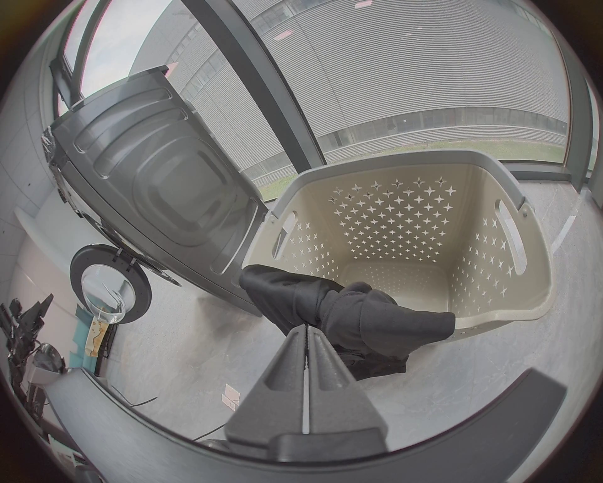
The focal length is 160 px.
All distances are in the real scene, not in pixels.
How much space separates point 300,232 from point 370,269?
0.950ft

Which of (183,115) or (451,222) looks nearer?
(451,222)

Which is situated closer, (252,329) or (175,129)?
(175,129)

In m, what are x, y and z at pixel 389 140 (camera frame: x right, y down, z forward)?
(0.349, -0.400, 0.538)

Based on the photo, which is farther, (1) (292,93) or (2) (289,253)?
(1) (292,93)

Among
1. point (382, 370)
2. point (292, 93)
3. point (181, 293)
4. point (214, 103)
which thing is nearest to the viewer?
point (382, 370)

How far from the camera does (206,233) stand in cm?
40.7

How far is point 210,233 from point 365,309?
423mm

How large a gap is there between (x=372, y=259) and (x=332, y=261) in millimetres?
140

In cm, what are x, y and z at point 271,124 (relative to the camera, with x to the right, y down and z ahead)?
(-10.4, -40.4, 48.9)

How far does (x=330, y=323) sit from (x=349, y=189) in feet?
0.862

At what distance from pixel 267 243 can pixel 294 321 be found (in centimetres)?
14.1

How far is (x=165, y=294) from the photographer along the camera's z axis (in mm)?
1103

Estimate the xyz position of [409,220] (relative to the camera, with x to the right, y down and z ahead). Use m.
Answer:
(0.240, -0.046, 0.323)

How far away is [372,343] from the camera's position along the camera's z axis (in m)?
0.160

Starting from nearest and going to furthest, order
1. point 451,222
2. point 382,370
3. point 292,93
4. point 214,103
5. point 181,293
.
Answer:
point 451,222 → point 382,370 → point 292,93 → point 214,103 → point 181,293

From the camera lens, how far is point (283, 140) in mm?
531

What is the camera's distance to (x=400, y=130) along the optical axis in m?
0.491

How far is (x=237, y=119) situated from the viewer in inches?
23.47

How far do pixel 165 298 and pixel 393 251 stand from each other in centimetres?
161.2

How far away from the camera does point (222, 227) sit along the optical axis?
0.454 m

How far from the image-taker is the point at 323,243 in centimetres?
43.1

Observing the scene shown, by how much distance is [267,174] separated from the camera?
2.723 feet
